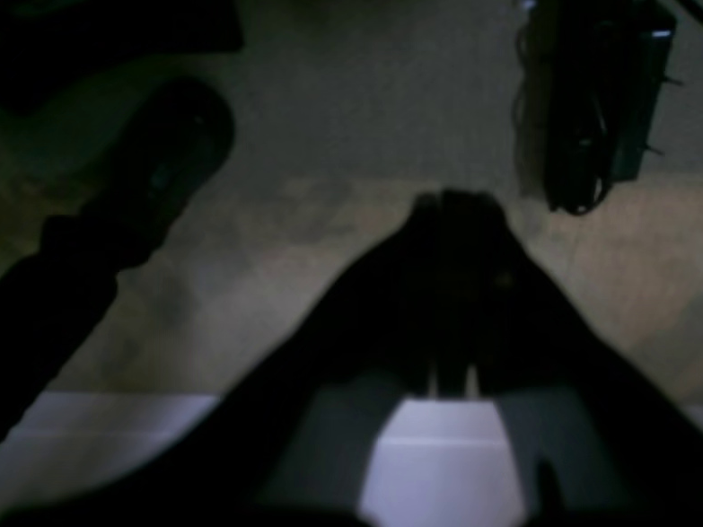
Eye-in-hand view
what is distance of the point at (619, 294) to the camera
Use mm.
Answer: Somewhere near 808 mm.
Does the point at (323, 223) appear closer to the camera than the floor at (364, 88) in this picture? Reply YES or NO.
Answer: NO
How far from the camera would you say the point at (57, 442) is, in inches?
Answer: 45.1 in, roughly.
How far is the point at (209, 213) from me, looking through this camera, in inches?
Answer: Approximately 33.5 in.
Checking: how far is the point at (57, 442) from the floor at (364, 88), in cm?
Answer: 99.0 cm
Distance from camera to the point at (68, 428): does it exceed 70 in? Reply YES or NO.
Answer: NO
